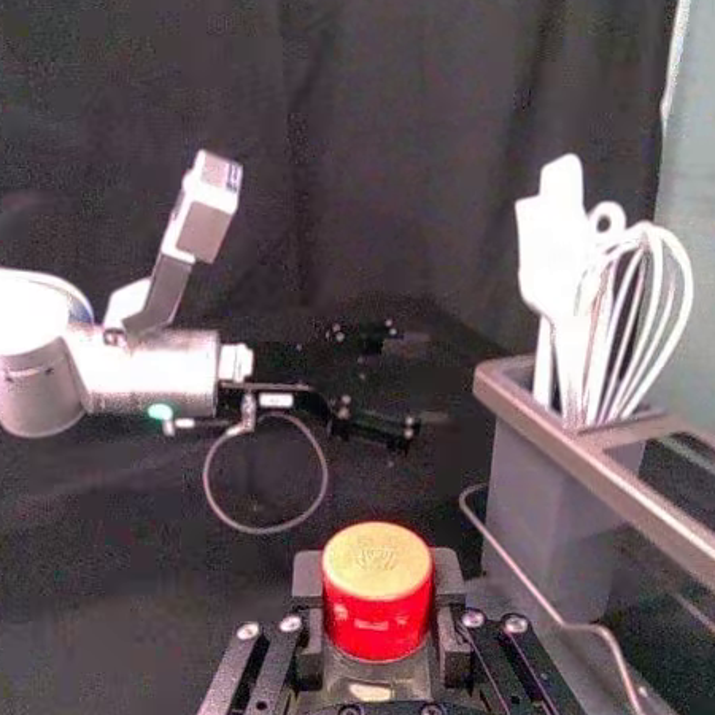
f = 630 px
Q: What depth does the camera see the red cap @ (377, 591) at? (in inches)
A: 5.3 in
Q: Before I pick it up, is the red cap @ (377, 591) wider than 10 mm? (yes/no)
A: yes
